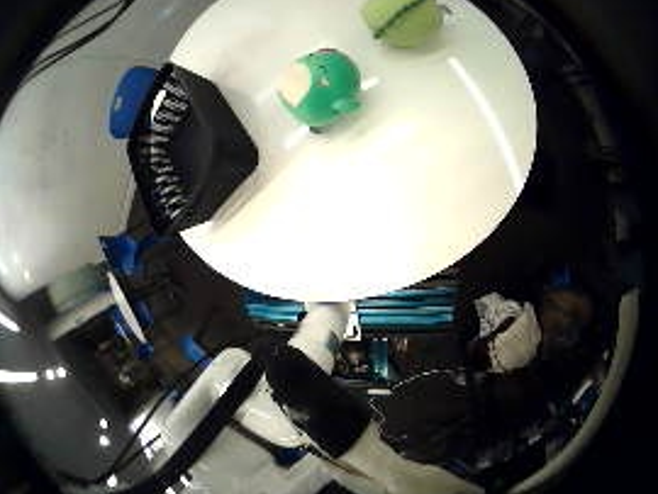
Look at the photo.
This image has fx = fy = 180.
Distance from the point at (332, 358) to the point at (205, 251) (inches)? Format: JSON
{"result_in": 17.6}

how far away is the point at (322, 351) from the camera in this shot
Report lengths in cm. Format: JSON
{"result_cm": 27.6}

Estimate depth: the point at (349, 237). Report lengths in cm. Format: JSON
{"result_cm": 33.7}

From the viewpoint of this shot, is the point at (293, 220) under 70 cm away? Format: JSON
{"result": true}

